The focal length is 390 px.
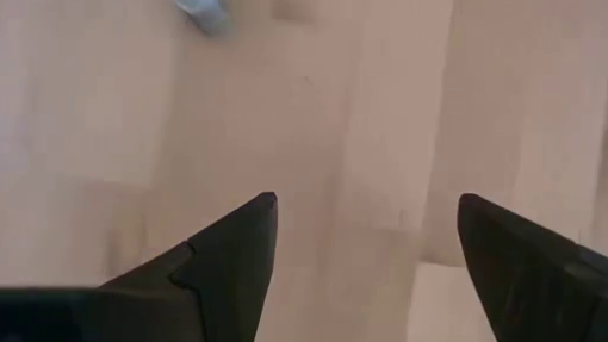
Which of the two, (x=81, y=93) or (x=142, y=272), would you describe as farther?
(x=81, y=93)

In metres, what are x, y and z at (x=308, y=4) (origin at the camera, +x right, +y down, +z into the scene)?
(0.002, -0.086, 0.197)

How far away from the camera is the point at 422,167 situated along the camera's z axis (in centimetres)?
19.6

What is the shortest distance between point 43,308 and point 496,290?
84 mm

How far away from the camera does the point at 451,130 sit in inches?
7.72

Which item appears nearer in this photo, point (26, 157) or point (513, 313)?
point (513, 313)

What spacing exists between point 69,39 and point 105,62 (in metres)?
0.021

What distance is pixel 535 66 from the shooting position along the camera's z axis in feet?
0.643

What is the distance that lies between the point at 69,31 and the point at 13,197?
86 millimetres

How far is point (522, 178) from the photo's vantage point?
0.196m

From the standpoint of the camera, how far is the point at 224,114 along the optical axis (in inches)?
7.75

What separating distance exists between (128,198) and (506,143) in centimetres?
19.5

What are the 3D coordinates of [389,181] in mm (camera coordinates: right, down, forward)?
(44, 5, 196)

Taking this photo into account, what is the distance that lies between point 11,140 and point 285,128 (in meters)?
0.134

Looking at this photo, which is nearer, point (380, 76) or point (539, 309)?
point (539, 309)

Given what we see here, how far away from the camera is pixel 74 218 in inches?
7.76

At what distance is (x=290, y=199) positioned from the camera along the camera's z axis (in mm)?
196

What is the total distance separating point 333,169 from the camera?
0.196 metres

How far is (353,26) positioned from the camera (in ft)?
0.645

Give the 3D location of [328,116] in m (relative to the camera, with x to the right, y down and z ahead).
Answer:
(0.013, -0.028, 0.196)

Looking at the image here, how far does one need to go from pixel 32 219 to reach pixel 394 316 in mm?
184
